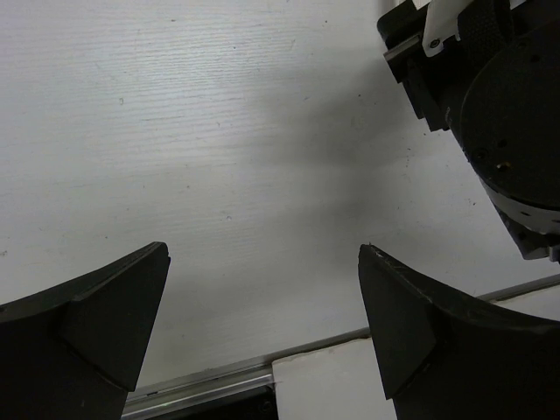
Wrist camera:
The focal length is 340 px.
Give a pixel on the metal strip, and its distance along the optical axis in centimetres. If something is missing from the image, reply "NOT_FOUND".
201,385, 31 cm
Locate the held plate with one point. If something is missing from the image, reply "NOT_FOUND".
NOT_FOUND
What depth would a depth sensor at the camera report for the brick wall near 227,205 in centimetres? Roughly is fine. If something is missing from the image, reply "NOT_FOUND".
NOT_FOUND
